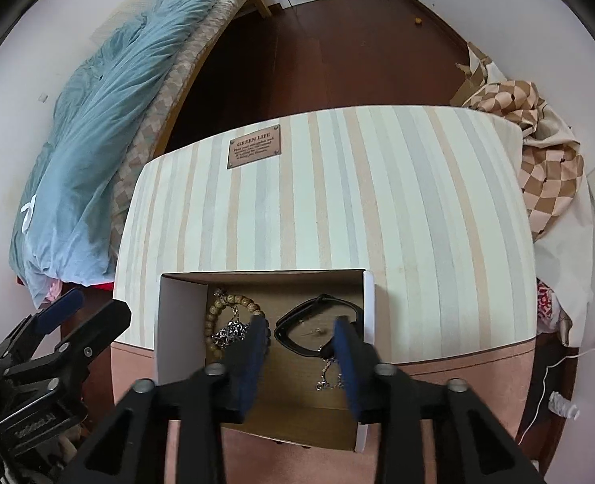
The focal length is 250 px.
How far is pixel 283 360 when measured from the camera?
0.684ft

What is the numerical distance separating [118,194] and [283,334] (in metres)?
0.456

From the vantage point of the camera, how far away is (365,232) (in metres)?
0.219

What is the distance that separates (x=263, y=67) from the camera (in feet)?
3.569

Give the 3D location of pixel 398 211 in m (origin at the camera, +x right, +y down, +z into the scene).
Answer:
(0.094, -0.030, 0.214)

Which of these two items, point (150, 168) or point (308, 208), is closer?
point (308, 208)

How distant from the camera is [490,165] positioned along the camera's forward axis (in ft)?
0.628

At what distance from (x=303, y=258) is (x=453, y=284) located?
14.0 cm

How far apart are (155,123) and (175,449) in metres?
0.655

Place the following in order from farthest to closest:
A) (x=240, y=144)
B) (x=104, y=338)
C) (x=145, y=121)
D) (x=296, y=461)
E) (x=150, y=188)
(x=145, y=121), (x=150, y=188), (x=240, y=144), (x=296, y=461), (x=104, y=338)

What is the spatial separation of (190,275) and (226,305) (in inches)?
2.44

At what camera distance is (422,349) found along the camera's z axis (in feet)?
0.571

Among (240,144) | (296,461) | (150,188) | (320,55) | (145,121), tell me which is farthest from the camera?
(320,55)

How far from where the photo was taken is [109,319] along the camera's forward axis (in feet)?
0.324

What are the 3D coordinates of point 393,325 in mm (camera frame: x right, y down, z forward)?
(81, 69, 189)

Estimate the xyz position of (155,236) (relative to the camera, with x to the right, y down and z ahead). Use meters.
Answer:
(-0.207, -0.011, 0.315)

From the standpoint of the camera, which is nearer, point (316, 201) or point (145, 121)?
point (316, 201)

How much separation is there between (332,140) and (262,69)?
119.2 centimetres

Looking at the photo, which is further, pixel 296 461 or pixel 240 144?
pixel 240 144

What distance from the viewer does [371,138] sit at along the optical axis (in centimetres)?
24.3

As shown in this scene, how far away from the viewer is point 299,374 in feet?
0.656

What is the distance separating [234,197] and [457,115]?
0.941 feet

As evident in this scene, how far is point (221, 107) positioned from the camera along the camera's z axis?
107.9 cm
